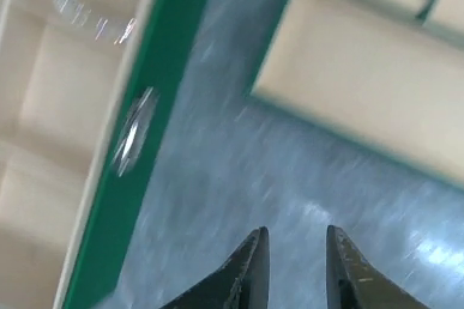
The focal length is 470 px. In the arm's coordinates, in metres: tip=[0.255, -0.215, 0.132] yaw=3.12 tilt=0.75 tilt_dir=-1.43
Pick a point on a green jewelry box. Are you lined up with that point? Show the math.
Green jewelry box: pixel (453, 20)
Spot straight below the gripper: (330, 182)
Error right in the image ≈ 0.064 m
Error up in the image ≈ 0.086 m
Image right, in the arm's axes = (cos(yaw), sin(yaw)) = (cos(3.12), sin(3.12)) = (-1.000, 0.022)
Image up, in the arm's axes = (-sin(yaw), cos(yaw)) = (-0.022, -1.000)
Move = error right × image right + error up × image up = 0.064 × (-1.000, 0.022) + 0.086 × (-0.022, -1.000) = (-0.066, -0.085) m
New position = tip + move = (0.255, -0.215) + (-0.066, -0.085) = (0.189, -0.300) m
Distance to move = √((-0.066)² + (-0.085)²) = 0.108 m
Lined up (within 0.02 m)? 0.108 ≥ 0.02, so no
